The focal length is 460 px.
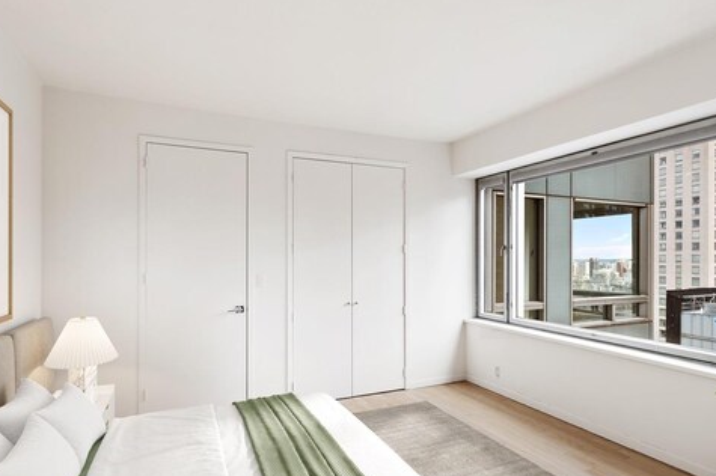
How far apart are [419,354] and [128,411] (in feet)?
8.92

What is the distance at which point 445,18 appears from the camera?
2.42 metres

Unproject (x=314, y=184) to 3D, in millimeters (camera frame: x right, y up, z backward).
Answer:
(-403, 489, -4281)

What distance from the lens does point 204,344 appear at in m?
3.77

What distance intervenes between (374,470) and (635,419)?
2.31 metres

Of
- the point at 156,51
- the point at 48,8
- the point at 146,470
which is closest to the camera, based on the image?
the point at 146,470

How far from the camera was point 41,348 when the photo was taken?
2847mm

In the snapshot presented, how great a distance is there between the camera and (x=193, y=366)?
3.73 m

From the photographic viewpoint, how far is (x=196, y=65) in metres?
3.01

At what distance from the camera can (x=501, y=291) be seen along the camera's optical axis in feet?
16.1

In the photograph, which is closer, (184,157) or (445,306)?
(184,157)

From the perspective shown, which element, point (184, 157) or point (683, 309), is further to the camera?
point (184, 157)

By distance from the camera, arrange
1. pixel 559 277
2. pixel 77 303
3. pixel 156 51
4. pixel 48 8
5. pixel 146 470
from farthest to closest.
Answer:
pixel 559 277 → pixel 77 303 → pixel 156 51 → pixel 48 8 → pixel 146 470

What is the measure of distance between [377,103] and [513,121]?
127cm

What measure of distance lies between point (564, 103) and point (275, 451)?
10.4 ft

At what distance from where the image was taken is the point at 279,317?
4063mm

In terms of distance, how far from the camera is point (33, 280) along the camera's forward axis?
3113 mm

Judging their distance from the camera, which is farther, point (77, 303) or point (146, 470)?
point (77, 303)

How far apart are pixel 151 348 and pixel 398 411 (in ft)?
7.00

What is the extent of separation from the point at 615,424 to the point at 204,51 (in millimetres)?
3790

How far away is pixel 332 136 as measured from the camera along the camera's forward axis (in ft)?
14.4

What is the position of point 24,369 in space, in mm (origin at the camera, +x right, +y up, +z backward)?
(-1838, -733, -2505)

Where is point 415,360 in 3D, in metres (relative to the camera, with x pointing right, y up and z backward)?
(0.60, -1.29, -4.67)
